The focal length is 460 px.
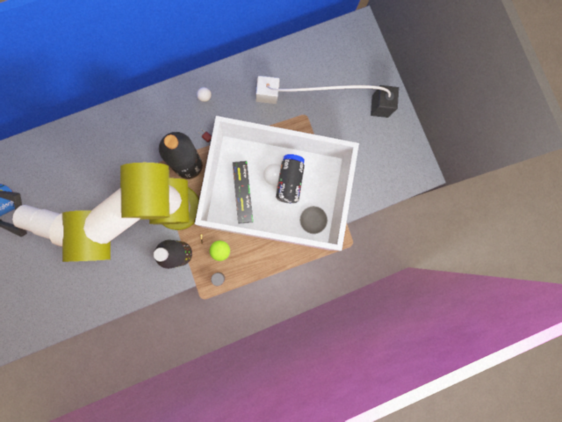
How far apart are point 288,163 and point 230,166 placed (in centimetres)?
20.3

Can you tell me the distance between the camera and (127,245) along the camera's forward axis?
1.377 metres

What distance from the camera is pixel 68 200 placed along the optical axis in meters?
1.376

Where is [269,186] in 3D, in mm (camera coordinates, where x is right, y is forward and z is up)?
(-37, 1417, 75)

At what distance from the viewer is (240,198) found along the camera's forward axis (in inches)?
53.92

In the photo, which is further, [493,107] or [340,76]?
[340,76]

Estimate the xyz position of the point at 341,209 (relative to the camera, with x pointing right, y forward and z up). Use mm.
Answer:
(170, 1294, 4)

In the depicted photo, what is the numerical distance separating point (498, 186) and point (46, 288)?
202.6 centimetres

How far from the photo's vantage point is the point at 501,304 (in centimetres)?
115.2

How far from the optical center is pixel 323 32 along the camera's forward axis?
1474 millimetres

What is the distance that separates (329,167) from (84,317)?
0.862 metres

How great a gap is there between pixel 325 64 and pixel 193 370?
1286 mm

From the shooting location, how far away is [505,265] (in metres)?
2.246

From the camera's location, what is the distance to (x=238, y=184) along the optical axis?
137.3cm

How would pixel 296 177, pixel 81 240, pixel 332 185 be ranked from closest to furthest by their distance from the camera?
1. pixel 81 240
2. pixel 296 177
3. pixel 332 185

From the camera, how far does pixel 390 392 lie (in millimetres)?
908

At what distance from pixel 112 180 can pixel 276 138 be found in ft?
1.681

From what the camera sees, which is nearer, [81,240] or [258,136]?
[81,240]

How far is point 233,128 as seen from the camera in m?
1.310

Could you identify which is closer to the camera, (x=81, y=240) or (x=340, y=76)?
(x=81, y=240)

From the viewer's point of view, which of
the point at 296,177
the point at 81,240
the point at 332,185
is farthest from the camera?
the point at 332,185

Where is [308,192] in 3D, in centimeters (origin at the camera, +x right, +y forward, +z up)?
(8.6, 142.4, 5.9)

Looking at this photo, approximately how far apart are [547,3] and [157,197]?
2.401 metres
